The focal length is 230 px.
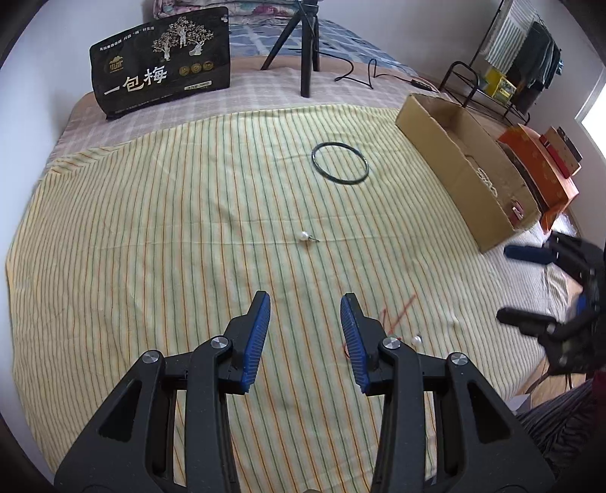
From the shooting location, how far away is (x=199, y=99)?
0.963 feet

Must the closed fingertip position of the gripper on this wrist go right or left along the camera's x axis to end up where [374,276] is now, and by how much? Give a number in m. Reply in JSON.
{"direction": "right", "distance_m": 0.063}

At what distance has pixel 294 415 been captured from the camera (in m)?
0.139

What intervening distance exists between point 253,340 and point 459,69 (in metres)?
2.365

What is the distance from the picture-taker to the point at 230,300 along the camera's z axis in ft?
0.563

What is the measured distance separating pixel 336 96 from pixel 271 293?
1.136 ft

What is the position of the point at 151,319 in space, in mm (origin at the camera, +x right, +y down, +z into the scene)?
(-122, 64, 149)

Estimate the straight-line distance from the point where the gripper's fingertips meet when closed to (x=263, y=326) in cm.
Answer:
3.5

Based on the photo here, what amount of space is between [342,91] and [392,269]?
1.112ft

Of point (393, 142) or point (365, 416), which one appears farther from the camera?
point (393, 142)

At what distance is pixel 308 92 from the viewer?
0.341 m

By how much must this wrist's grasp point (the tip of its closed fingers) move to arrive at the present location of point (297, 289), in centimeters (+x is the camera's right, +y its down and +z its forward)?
(-0.5, 0.5, 5.5)

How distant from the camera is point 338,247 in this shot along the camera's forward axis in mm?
209

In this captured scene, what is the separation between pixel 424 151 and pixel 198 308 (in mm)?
342

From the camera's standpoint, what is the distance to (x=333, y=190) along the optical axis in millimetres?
237

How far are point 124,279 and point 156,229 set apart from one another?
0.056 meters

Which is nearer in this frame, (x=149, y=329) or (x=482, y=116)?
(x=149, y=329)

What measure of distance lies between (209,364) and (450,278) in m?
0.242

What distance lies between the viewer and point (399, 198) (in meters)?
0.251

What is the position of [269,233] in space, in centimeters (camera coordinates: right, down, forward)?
(-3.1, -0.5, 20.4)

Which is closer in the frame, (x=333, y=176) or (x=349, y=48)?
(x=333, y=176)

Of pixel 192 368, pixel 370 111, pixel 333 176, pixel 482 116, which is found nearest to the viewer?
pixel 192 368

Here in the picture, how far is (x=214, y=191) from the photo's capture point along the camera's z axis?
0.213 m

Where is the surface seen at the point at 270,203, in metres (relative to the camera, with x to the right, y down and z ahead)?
(-0.032, -0.034, 0.219)

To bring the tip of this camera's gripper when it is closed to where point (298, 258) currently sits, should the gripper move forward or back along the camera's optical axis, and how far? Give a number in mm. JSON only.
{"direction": "forward", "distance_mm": 68}

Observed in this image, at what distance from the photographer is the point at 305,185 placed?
236 mm

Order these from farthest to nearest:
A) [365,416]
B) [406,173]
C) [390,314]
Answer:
[406,173] → [390,314] → [365,416]
